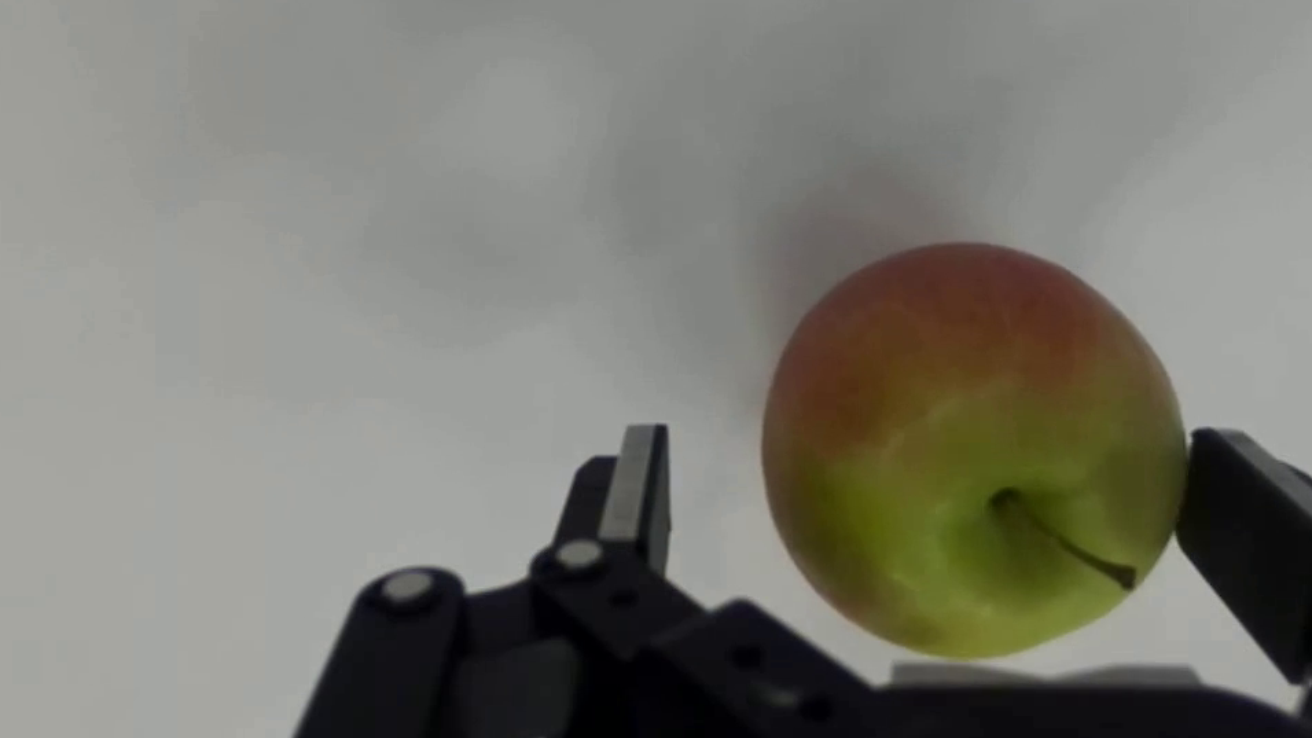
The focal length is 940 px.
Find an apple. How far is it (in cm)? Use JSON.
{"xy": [970, 440], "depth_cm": 12.8}
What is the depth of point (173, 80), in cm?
15.8
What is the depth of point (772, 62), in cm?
16.8
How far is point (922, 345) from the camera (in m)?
0.133
